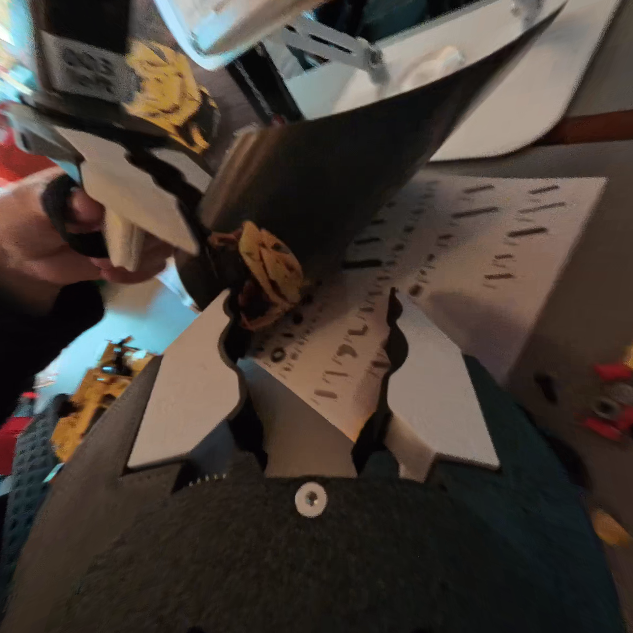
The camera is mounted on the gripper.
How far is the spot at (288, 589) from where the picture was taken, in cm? 4.0 centimeters
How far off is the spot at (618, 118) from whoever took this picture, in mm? 147 millimeters
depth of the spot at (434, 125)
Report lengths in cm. 10.2 centimeters
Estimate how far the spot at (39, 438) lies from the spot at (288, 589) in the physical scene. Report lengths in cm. 55.4 centimeters
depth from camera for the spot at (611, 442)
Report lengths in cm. 10.4 centimeters
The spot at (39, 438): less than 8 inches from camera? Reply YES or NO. NO
